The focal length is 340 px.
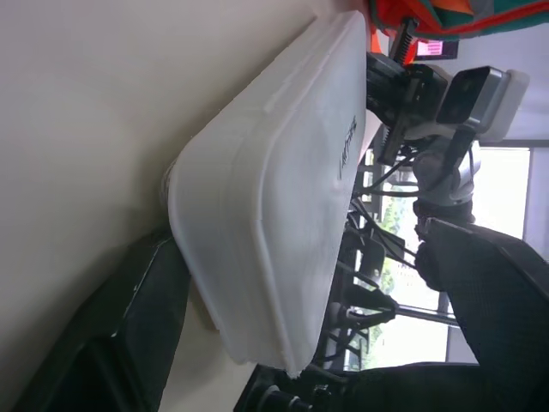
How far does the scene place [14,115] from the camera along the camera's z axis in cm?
5.6

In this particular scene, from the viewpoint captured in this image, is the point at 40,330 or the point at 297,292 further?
the point at 297,292

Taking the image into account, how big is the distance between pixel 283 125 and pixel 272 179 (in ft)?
0.052

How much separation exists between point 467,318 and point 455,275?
11 millimetres

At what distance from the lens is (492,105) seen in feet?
0.758

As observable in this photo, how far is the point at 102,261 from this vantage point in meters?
0.076

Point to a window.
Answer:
[506,215]

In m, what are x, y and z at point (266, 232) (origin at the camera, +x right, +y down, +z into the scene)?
(-0.002, 0.005, 0.070)

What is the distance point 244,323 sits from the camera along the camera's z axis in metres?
0.088

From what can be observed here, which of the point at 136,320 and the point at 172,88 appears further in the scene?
the point at 172,88

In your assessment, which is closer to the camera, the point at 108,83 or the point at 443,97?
the point at 108,83

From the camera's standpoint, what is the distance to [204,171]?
0.070 metres

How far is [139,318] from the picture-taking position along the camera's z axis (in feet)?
0.206

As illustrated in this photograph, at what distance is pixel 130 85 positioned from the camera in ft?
0.246

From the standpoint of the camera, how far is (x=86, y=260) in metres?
0.072

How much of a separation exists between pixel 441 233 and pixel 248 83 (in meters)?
0.082

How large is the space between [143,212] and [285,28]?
110 millimetres

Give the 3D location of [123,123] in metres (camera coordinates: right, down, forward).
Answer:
(-0.033, -0.019, 0.074)
